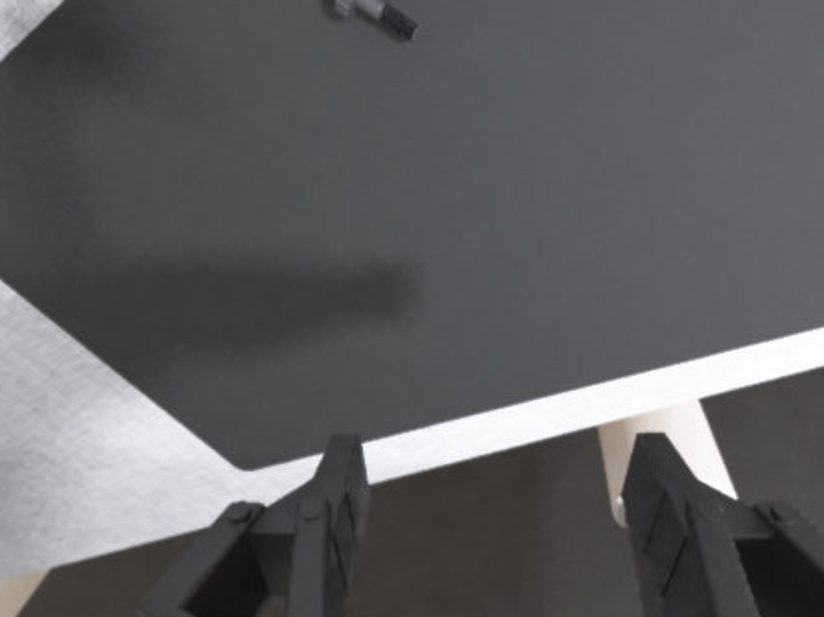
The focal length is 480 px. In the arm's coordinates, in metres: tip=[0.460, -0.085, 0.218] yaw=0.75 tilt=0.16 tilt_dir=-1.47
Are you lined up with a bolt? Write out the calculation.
Bolt: pixel (371, 4)
Where the gripper would land: (504, 205)
Gap right in the picture: about -0.055 m
Gap up in the picture: about 0.089 m
Picture right, in the arm's axes = (cos(yaw), sin(yaw)) = (cos(0.75), sin(0.75)) = (0.732, 0.682)
Picture up, in the arm's axes = (-sin(yaw), cos(yaw)) = (-0.682, 0.732)
Move = gap right * picture right + gap up * picture up = -0.055 * (0.732, 0.682) + 0.089 * (-0.682, 0.732) = (-0.101, 0.028) m
New position = tip + move = (0.460, -0.085) + (-0.101, 0.028) = (0.359, -0.057) m
Distance to move = sqrt((-0.101)^2 + 0.028^2) = 0.105 m
Lined up (within 0.02 m)? 0.105 >= 0.02, so no
